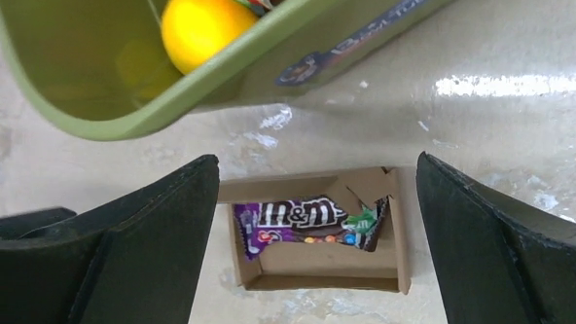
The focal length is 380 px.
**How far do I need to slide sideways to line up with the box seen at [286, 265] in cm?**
left 2.5

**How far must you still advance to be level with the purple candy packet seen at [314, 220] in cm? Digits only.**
3.5

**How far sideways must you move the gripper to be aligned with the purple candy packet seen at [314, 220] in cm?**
left 0.2

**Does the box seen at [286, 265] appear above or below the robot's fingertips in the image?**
below

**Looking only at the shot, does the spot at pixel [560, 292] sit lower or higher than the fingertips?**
lower

